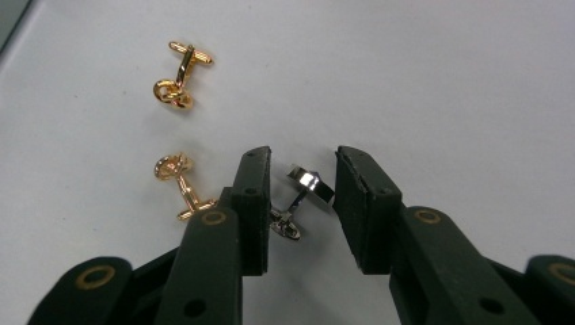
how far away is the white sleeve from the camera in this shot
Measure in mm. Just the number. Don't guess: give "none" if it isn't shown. none
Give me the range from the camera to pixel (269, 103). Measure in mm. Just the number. 115
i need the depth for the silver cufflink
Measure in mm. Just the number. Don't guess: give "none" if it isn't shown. 109
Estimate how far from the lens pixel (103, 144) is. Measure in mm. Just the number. 118
